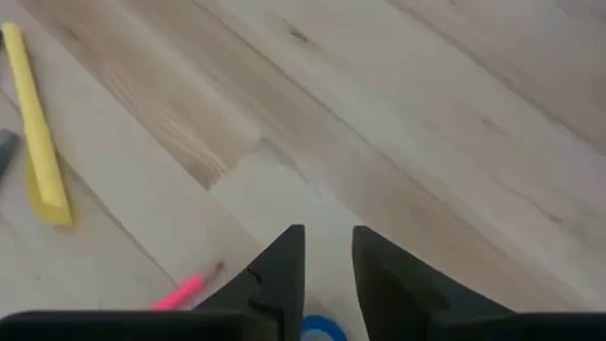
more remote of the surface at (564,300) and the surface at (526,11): surface at (526,11)
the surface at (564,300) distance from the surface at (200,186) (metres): 0.19
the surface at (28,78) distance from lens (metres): 0.21
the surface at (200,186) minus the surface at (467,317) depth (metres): 0.14
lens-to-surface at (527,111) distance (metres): 0.20
